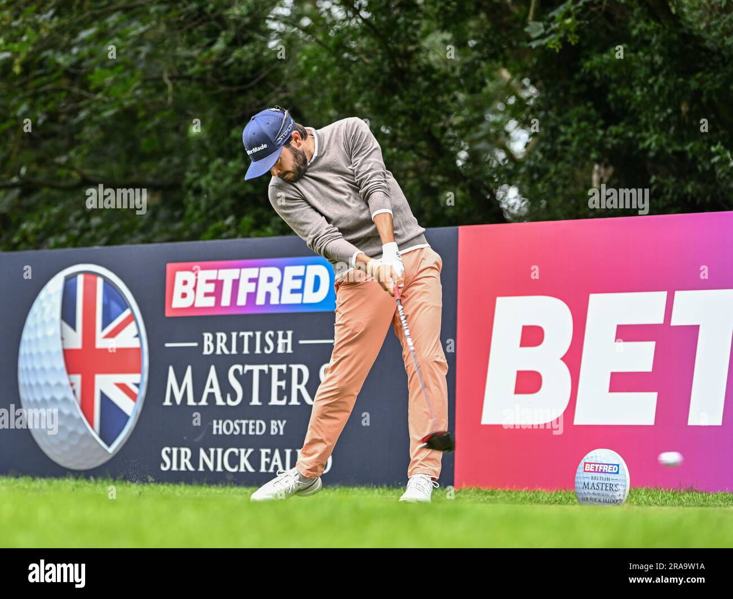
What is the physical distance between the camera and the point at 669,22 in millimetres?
18734

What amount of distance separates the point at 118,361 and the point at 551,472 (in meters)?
4.39

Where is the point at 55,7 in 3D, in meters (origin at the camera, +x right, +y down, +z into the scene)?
(-3.92, -3.67, 25.42)

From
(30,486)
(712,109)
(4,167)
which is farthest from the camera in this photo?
(4,167)

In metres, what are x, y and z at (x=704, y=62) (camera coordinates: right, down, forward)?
(3.17, -2.22, 18.94)

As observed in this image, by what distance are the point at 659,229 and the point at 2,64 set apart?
13334mm

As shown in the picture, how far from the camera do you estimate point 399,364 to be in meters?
14.5

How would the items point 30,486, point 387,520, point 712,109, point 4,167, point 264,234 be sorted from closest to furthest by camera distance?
point 387,520 → point 30,486 → point 712,109 → point 264,234 → point 4,167

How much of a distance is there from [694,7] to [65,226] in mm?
12274

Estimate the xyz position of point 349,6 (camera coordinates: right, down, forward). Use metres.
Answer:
(-0.19, -3.30, 22.73)

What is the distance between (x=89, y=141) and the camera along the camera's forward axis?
2877 cm

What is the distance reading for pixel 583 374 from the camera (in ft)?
42.6

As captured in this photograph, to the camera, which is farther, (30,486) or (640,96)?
(640,96)

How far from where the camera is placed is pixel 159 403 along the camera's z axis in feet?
51.5

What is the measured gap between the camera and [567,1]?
18.5m

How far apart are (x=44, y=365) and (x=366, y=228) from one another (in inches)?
256

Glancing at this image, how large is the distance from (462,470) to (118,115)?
1770 cm

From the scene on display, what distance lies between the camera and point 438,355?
1020cm

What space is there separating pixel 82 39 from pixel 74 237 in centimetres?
415

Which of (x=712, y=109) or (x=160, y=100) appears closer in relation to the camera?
(x=712, y=109)

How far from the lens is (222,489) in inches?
571

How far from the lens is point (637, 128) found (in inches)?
802
